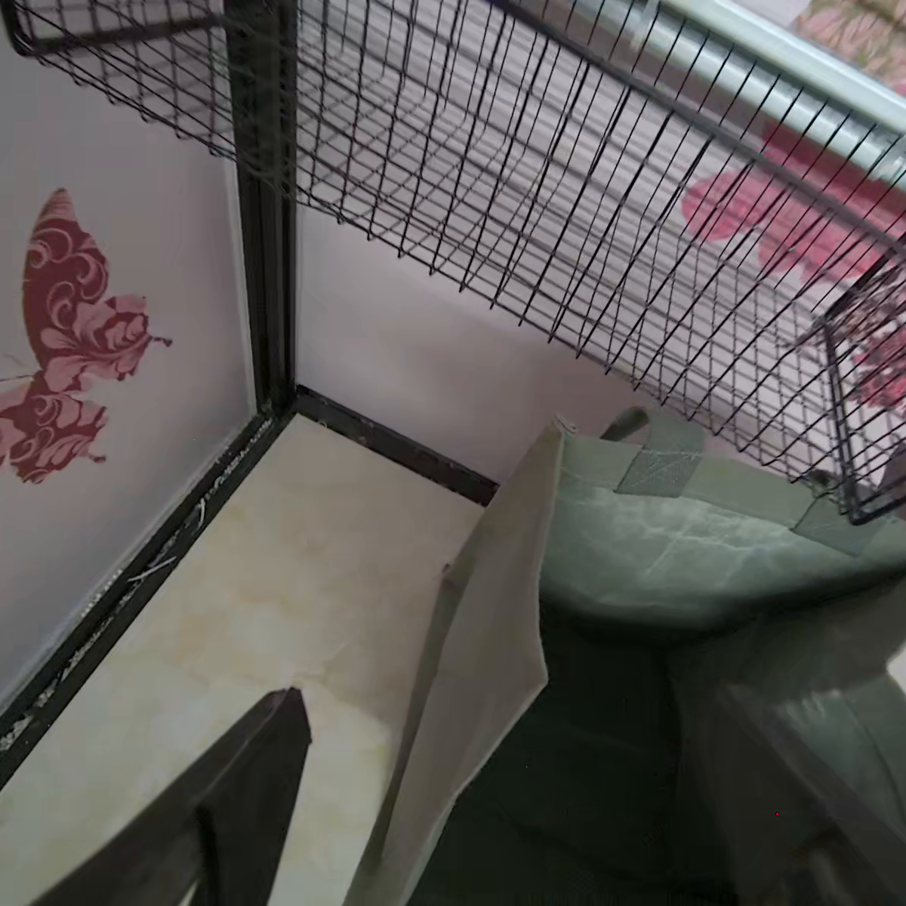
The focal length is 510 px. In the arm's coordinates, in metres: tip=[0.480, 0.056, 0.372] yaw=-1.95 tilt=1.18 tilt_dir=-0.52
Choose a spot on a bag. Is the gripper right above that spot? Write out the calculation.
Bag: at (705, 580)
Where the gripper would land: (347, 839)
Gap right in the image ≈ 0.190 m
Gap up in the image ≈ 0.119 m
Image right, in the arm's axes = (cos(yaw), sin(yaw)) = (cos(-1.95), sin(-1.95)) = (-0.370, -0.929)
Image up, in the arm's axes = (-sin(yaw), cos(yaw)) = (0.929, -0.370)
Move = gap right × image right + gap up × image up = 0.190 × (-0.370, -0.929) + 0.119 × (0.929, -0.370) = (0.040, -0.221) m
Target = tip + move = (0.480, 0.056) + (0.040, -0.221) = (0.520, -0.165) m
Length of the move = √(0.040² + (-0.221)²) = 0.225 m
Lined up (within 0.02 m)? 0.225 ≥ 0.02, so no
